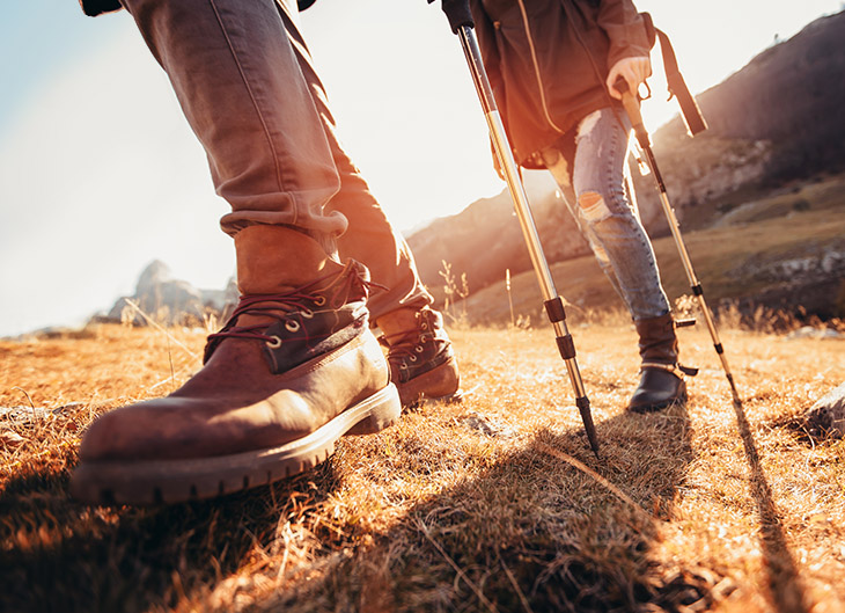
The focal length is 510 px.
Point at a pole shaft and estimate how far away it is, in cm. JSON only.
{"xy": [527, 227], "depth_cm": 90.2}
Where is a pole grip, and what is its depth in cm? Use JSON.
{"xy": [633, 112], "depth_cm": 112.6}
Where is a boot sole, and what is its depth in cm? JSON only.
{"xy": [228, 467], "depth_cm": 50.5}
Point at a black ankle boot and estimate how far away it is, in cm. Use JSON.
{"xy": [659, 366], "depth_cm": 113.7}
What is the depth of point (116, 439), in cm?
46.7
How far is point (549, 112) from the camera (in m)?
1.192
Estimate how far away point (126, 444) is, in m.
0.467
